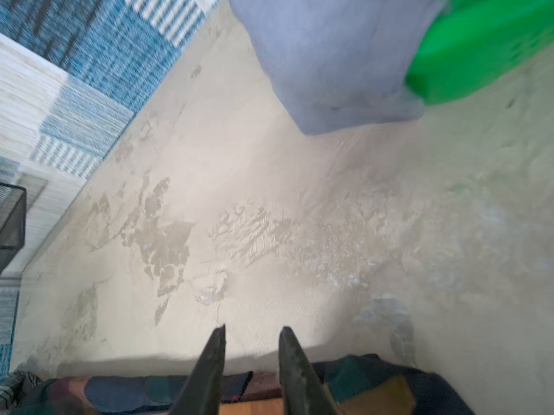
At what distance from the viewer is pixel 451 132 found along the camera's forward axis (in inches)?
6.47

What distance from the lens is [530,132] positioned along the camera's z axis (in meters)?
0.15

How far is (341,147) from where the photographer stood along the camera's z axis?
199 mm

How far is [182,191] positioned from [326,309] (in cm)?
21.0

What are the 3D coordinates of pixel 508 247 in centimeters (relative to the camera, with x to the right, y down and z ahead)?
(11.9, 2.0, 14.0)

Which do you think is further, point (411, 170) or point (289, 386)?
point (411, 170)

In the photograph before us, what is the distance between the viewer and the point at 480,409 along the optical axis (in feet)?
0.43

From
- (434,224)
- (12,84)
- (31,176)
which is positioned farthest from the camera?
(31,176)

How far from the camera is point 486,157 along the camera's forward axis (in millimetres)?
153

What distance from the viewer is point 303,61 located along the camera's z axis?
10.6 cm

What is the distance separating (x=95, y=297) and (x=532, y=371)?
1.526 ft

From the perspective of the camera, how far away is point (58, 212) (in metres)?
0.53

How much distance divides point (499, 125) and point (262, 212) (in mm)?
165

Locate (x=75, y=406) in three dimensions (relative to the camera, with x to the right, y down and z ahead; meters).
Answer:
(-0.253, 0.234, 0.279)

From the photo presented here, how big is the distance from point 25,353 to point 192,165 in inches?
22.62

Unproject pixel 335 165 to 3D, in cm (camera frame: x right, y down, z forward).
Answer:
(4.5, -3.1, 19.8)

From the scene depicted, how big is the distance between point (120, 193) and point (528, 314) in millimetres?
466

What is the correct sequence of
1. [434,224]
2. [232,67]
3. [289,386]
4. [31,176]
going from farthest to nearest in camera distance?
[31,176] > [232,67] > [434,224] > [289,386]

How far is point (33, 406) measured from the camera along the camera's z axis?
0.999 ft

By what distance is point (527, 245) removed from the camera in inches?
5.39

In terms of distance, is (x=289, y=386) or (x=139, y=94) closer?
(x=289, y=386)

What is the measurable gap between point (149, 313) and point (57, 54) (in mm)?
383

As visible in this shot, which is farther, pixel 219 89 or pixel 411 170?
pixel 219 89
